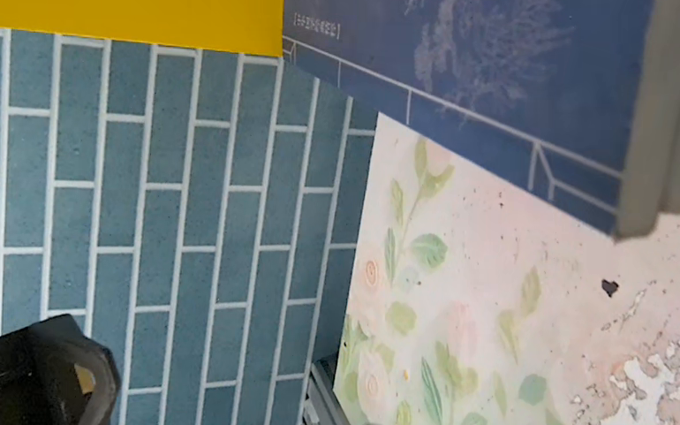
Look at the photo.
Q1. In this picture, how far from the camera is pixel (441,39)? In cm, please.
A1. Somewhere near 13.8 centimeters.

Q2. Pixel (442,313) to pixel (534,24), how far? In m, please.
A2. About 0.379 meters.

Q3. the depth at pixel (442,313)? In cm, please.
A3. I'd estimate 47.2 centimeters.

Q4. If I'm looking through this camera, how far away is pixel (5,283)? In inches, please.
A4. The depth is 22.0 inches.

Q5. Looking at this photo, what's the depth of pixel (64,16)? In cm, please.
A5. About 21.6 centimeters from the camera.

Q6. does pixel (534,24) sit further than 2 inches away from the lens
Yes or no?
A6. yes

